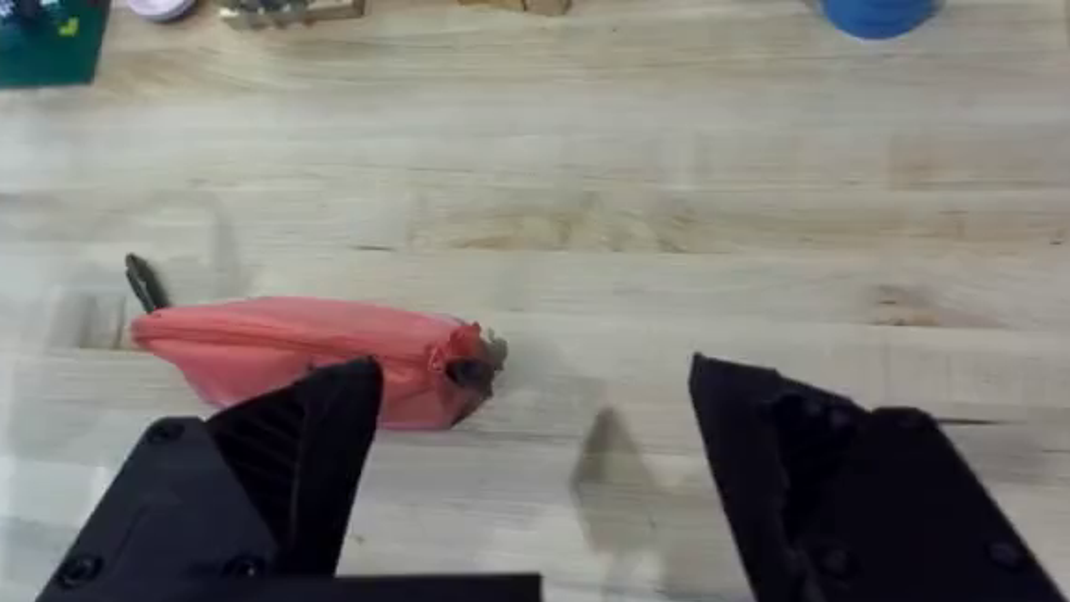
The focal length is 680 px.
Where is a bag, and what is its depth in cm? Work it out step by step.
Pixel: (241, 345)
Opposite edges: (131, 322), (489, 390)
Apparent span = √((489 − 131)² + (390 − 322)²) = 364 px
Real span ≈ 24.0 cm
Distance = focal length × real span ÷ apparent span = 680 × 24.0 ÷ 364 = 44.8 cm
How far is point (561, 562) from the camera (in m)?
0.440
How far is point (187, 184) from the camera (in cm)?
56.8
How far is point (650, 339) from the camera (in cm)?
45.7
